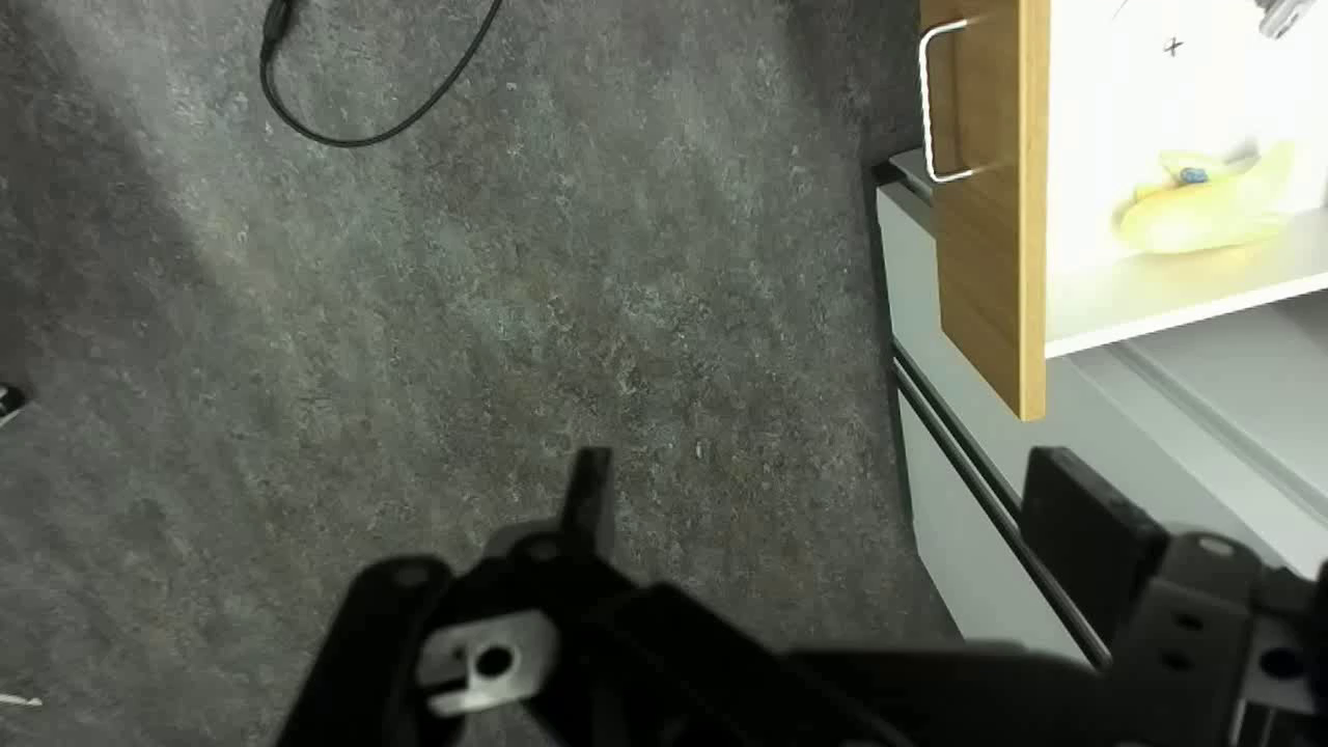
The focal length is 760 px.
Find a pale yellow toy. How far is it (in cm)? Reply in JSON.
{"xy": [1187, 216], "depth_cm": 58.4}
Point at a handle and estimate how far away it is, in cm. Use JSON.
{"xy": [942, 177], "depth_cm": 55.1}
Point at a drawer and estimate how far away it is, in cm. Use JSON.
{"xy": [1072, 120], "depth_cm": 56.1}
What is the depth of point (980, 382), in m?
1.049
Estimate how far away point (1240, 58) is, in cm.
54.7
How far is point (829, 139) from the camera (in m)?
1.345
